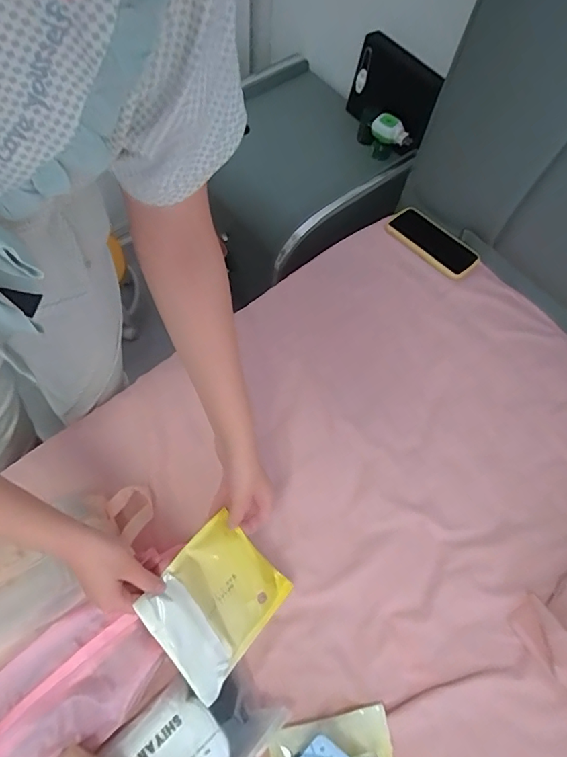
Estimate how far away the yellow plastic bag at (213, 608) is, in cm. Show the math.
Endpoints: (264, 557), (171, 661)
True size ≈ 15.4 cm
Size in pixels = √((264 − 171)² + (661 − 557)²) = 140 px
Focal length ≈ 470 px
Distance from the camera = focal length × true size / size in pixels = 470 × 15.4 / 140 = 51.7 cm
